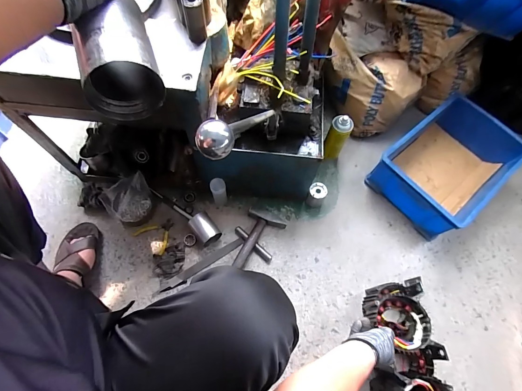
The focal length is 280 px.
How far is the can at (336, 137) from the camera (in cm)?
92.9
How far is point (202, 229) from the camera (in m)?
0.821
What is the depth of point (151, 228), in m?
0.859
